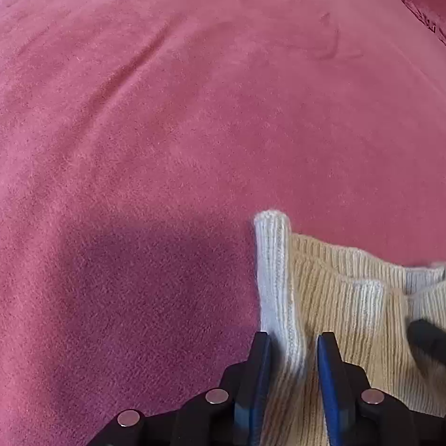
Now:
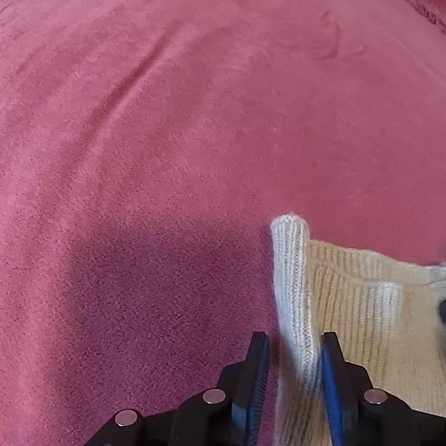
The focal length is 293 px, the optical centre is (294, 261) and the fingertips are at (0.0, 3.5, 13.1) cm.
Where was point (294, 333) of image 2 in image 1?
[278, 327]
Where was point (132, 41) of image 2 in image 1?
[134, 30]
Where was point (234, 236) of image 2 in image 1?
[223, 227]
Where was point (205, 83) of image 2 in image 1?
[203, 76]
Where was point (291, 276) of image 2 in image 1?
[273, 271]
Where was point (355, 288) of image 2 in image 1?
[340, 284]
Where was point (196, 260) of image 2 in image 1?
[184, 249]
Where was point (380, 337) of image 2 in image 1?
[363, 335]
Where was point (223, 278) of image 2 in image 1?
[210, 268]
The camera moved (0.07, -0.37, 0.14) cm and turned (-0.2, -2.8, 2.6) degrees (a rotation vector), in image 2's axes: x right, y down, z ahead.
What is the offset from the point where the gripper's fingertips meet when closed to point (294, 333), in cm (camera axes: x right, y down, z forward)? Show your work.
In image 1: (278, 327)
Lens distortion: small
Corrected for the turn = (278, 327) rotated by (0.2, 2.8, -2.6) degrees = (295, 326)
Shift in y = 326 - 333 = -7 px, too small to triangulate
Depth by eye ≈ 12.4 cm
Right of the camera = (x - centre x) · depth / focal length = (294 - 294) · 12.4 / 293 = 0.0 cm
Down from the camera = (y - centre y) · depth / focal length = (333 - 261) · 12.4 / 293 = 3.0 cm
Offset = (right, down, depth) - fingertips = (0.0, 3.0, 12.4) - (0.0, 3.5, 13.1) = (0.0, -0.5, -0.7) cm
Between the fingers? yes
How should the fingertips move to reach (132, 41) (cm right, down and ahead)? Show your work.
In image 1: (134, 30)
Lens distortion: too large to triangulate
Depth by eye ≈ 14.6 cm
Right of the camera ≈ -12.0 cm
Down from the camera ≈ -16.4 cm
Offset = (right, down, depth) - fingertips = (-12.0, -16.4, 14.6) - (0.0, 3.5, 13.1) = (-12.0, -19.9, 1.5) cm
Between the fingers? no
